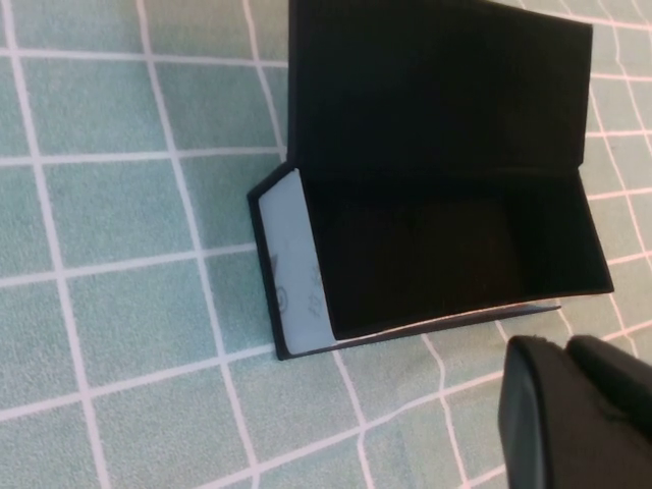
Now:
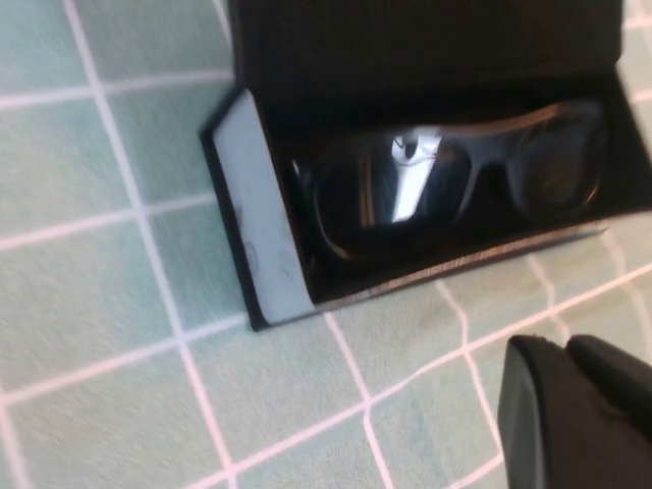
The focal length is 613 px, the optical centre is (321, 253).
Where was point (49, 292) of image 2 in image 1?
[127, 311]
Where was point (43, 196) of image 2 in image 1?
[128, 234]
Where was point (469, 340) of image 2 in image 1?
[445, 386]
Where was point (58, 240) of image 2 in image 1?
[137, 270]
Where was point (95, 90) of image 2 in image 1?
[171, 154]
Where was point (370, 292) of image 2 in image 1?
[377, 334]
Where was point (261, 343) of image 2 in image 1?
[283, 370]
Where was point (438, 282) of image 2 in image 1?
[424, 335]
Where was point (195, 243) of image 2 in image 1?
[238, 283]
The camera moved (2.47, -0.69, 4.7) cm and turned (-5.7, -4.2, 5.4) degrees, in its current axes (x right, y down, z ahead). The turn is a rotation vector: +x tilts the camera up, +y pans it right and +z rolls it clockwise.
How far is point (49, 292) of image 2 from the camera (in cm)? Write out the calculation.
Same point in image 1: (127, 311)
Lens distortion: small
Corrected for the turn = (127, 311) rotated by (5.7, 4.2, -5.4) degrees = (180, 265)
Shift in x = 180 - 49 = 131 px
Pixels from centre = 180 - 321 = -141 px
Depth = (focal length * move right - pixels from centre * move ahead) / shift = (613 * 2.47 - (-141) * 4.7) / 131 = (1514.11 - (-662.7)) / 131 = 2176.81 / 131 = 16.6 cm
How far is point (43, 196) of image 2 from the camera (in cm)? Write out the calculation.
Same point in image 1: (128, 234)
Lens distortion: small
Corrected for the turn = (128, 234) rotated by (5.7, 4.2, -5.4) degrees = (171, 190)
Shift in x = 171 - 43 = 128 px
Pixels from centre = 171 - 321 = -150 px
Depth = (focal length * move right - pixels from centre * move ahead) / shift = (613 * 2.47 - (-150) * 4.7) / 128 = (1514.11 - (-705)) / 128 = 2219.11 / 128 = 17.3 cm
